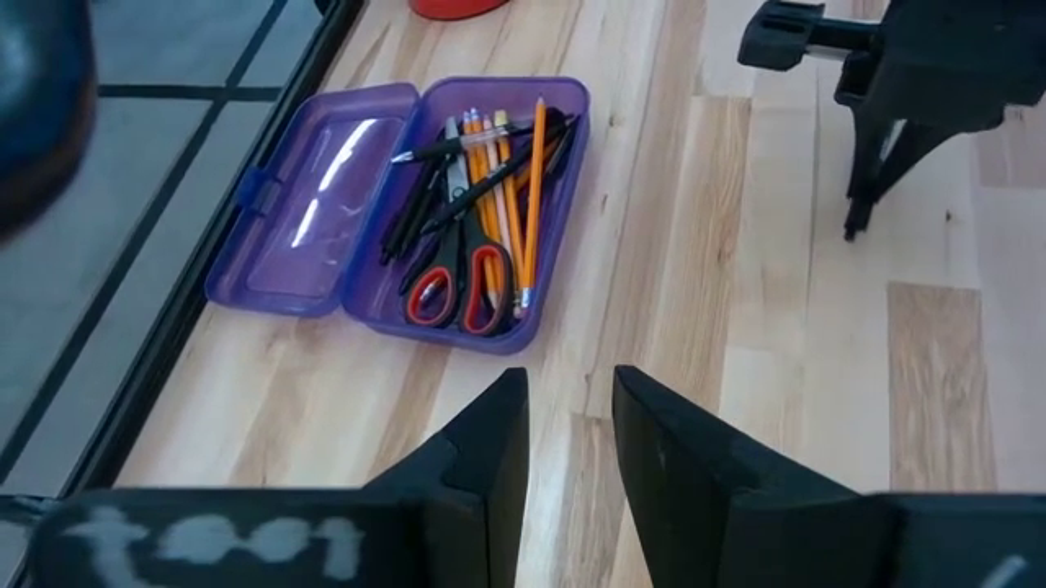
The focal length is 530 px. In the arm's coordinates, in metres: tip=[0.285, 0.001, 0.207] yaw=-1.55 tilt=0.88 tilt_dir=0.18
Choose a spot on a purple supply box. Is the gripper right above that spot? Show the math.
Purple supply box: pixel (296, 268)
Going straight down, the gripper lands at: (622, 521)
Gap right in the image ≈ -0.240 m
Gap up in the image ≈ 0.193 m
Image right, in the arm's axes = (cos(yaw), sin(yaw)) = (cos(-1.55), sin(-1.55)) = (0.021, -1.000)
Image up, in the arm's axes = (-sin(yaw), cos(yaw)) = (1.000, 0.021)
Move = gap right · image right + gap up · image up = -0.240 · (0.021, -1.000) + 0.193 · (1.000, 0.021) = (0.188, 0.244) m
Target = tip + move = (0.285, 0.001) + (0.188, 0.244) = (0.473, 0.245) m
Distance to move = √(0.188² + 0.244²) = 0.308 m
Lined up (within 0.02 m)? 0.308 ≥ 0.02, so no
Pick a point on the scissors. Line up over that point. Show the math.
Scissors: pixel (448, 283)
Going straight down, the gripper lands at: (622, 521)
Gap right in the image ≈ -0.100 m
Gap up in the image ≈ 0.146 m
Image right, in the arm's axes = (cos(yaw), sin(yaw)) = (cos(-1.55), sin(-1.55)) = (0.021, -1.000)
Image up, in the arm's axes = (-sin(yaw), cos(yaw)) = (1.000, 0.021)
Move = gap right · image right + gap up · image up = -0.100 · (0.021, -1.000) + 0.146 · (1.000, 0.021) = (0.144, 0.103) m
Target = tip + move = (0.285, 0.001) + (0.144, 0.103) = (0.429, 0.104) m
Distance to move = √(0.144² + 0.103²) = 0.177 m
Lined up before moving (within 0.02 m)? 0.177 ≥ 0.02, so no
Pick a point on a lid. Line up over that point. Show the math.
Lid: pixel (306, 198)
Going straight down, the gripper lands at: (622, 521)
Gap right in the image ≈ -0.246 m
Gap up in the image ≈ 0.264 m
Image right, in the arm's axes = (cos(yaw), sin(yaw)) = (cos(-1.55), sin(-1.55)) = (0.021, -1.000)
Image up, in the arm's axes = (-sin(yaw), cos(yaw)) = (1.000, 0.021)
Move = gap right · image right + gap up · image up = -0.246 · (0.021, -1.000) + 0.264 · (1.000, 0.021) = (0.259, 0.252) m
Target = tip + move = (0.285, 0.001) + (0.259, 0.252) = (0.544, 0.253) m
Distance to move = √(0.259² + 0.252²) = 0.361 m
Lined up before moving (within 0.02 m)? 0.361 ≥ 0.02, so no
